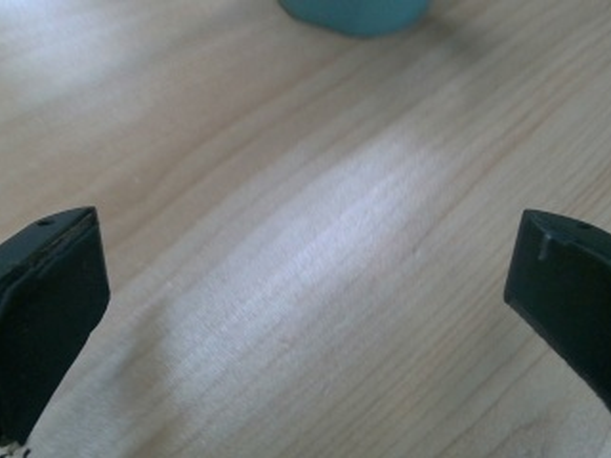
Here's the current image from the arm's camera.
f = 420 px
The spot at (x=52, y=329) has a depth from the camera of 7 centimeters.
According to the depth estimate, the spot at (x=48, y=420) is 10 centimeters from the camera.
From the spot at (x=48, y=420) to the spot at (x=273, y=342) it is 6 centimeters.
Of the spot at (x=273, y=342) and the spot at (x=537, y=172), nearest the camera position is the spot at (x=273, y=342).
